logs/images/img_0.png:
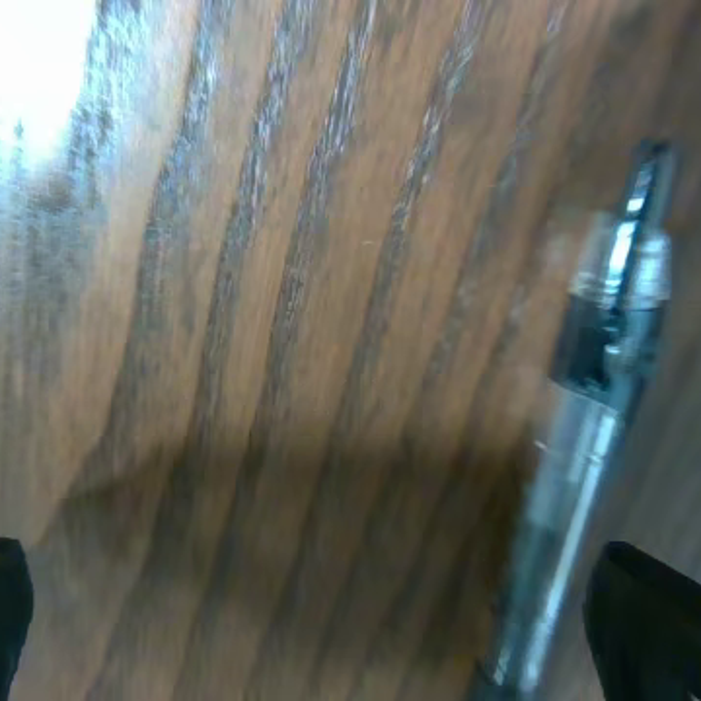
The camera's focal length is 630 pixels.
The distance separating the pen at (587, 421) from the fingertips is 5.0 cm.
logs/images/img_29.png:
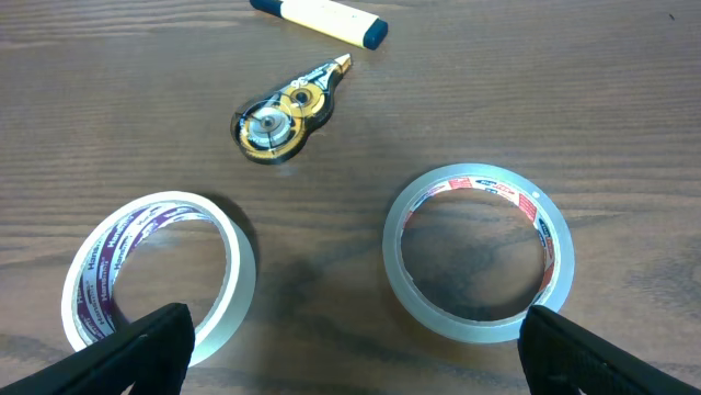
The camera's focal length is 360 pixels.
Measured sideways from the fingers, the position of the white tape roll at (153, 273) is 11.3 cm left.
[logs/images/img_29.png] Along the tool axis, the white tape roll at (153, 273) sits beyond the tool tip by 9.0 cm.
